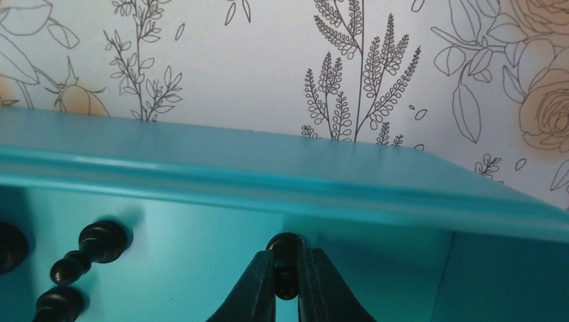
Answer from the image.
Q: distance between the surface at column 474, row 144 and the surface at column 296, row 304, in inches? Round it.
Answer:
3 inches
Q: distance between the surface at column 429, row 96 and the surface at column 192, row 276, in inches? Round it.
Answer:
4 inches
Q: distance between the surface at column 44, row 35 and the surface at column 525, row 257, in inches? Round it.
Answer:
6 inches
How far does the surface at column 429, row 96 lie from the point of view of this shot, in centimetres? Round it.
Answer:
9 centimetres
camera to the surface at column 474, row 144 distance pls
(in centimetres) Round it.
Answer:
10 centimetres
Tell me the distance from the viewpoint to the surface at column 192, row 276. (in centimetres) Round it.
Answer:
11 centimetres
